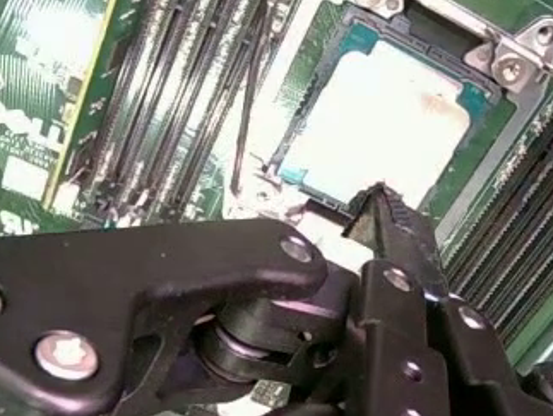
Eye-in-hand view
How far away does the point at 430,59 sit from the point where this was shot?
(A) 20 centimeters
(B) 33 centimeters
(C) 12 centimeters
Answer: (A)
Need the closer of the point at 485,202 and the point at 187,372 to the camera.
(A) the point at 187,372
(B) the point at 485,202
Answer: (A)
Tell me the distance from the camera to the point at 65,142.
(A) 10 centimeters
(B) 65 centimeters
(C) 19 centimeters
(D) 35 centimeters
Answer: (C)
